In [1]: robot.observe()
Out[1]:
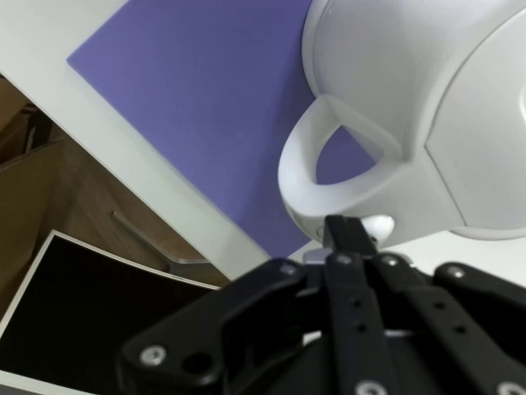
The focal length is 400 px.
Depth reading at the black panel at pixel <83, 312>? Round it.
93cm
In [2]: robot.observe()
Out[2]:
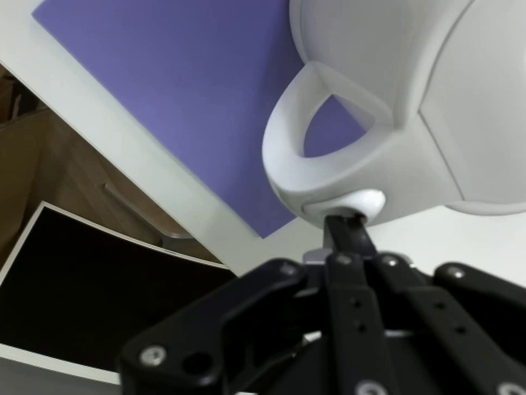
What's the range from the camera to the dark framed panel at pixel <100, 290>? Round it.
95cm
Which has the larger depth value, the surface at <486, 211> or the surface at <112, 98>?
the surface at <112, 98>
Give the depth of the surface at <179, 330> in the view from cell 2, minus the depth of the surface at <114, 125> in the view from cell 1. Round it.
-23cm
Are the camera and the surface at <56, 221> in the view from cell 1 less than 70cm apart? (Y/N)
N
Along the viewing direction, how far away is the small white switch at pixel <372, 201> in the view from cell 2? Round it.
16cm
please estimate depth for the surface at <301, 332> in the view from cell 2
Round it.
12cm
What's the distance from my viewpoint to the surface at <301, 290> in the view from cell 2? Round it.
12cm
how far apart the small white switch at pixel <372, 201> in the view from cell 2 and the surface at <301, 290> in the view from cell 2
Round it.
6cm
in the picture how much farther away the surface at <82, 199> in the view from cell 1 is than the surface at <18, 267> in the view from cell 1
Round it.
24cm
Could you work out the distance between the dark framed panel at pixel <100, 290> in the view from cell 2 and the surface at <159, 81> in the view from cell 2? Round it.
78cm
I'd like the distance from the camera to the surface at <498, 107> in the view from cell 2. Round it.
14cm
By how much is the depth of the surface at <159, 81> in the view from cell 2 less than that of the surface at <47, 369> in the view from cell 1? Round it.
48cm
